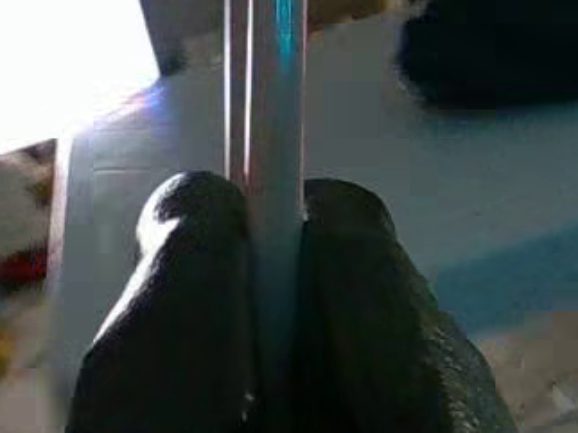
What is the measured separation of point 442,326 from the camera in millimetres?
71

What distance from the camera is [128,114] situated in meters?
0.756

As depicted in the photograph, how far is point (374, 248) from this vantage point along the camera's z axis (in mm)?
76

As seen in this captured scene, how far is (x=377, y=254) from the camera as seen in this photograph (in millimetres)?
75

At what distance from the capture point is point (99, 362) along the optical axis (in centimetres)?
6.5

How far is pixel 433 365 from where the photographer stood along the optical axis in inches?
2.54

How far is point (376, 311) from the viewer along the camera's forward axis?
69 millimetres

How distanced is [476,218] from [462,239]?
2.3cm

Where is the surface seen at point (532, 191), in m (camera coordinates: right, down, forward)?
(0.115, -0.013, 0.361)

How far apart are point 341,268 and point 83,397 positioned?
27mm

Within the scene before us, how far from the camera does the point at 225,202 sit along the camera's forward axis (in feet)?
0.270

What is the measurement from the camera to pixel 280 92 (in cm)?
7.9

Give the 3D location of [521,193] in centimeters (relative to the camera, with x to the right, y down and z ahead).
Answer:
(11.1, -1.2, 36.3)

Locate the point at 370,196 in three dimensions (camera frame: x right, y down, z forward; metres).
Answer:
(0.010, -0.002, 0.089)
